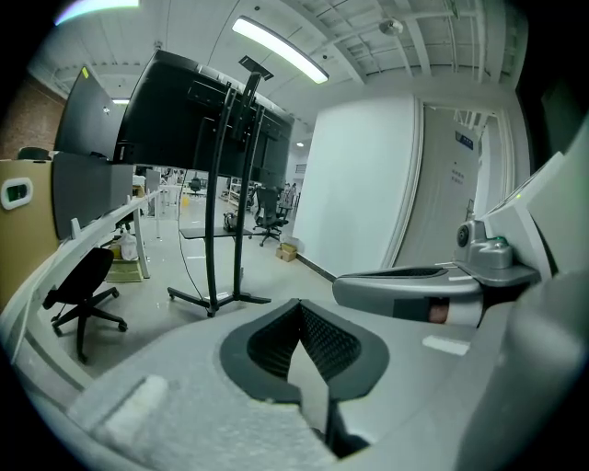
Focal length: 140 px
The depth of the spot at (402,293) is 61 mm.
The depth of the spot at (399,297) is 62 mm.
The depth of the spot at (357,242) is 1417 mm.
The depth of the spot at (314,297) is 1319 mm.
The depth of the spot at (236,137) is 672 mm.
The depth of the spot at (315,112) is 2390 mm.
